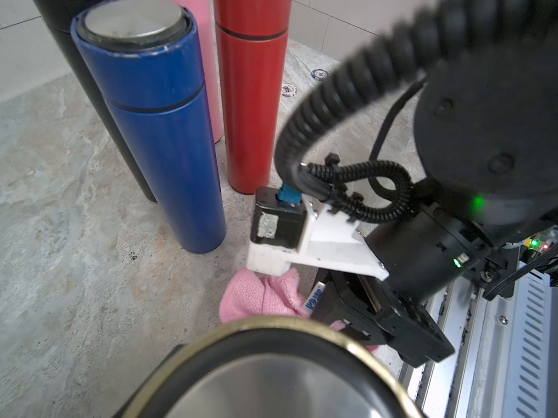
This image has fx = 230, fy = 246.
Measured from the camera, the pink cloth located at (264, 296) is 20 cm away.
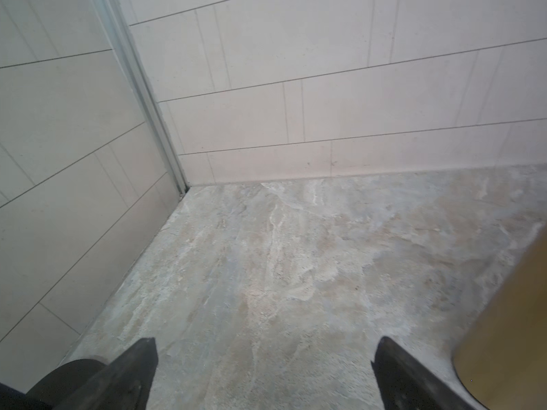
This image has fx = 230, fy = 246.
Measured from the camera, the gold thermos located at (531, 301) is 15 cm away.
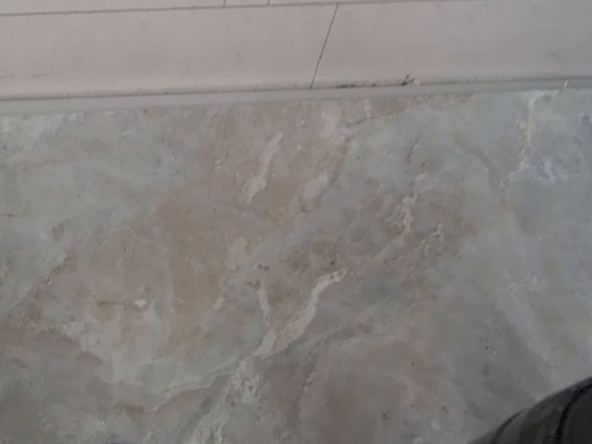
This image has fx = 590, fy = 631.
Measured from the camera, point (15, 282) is 38 cm away.
